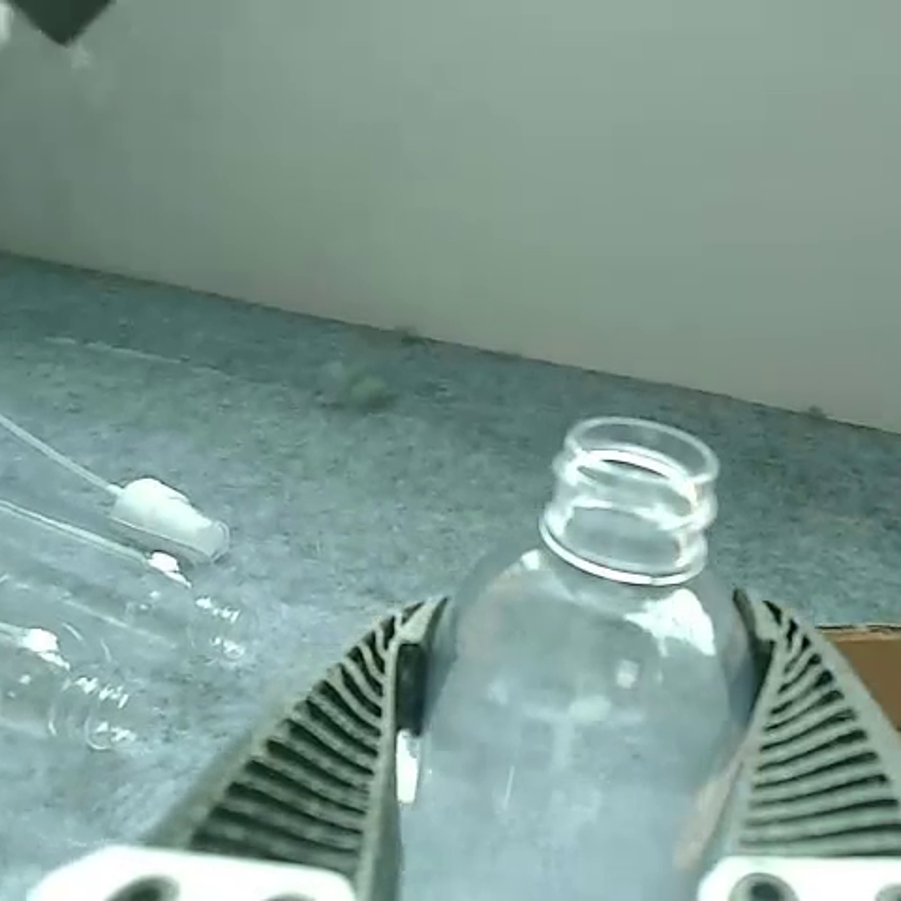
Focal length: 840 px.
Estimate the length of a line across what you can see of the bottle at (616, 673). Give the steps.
True size ≈ 4.1 cm
Endpoints: (431, 643), (754, 697)
Apparent size = sqrt((754 - 431)^2 + (697 - 643)^2) = 327 px
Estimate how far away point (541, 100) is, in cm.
42.5
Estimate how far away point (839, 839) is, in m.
0.078
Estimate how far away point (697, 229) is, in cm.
43.2
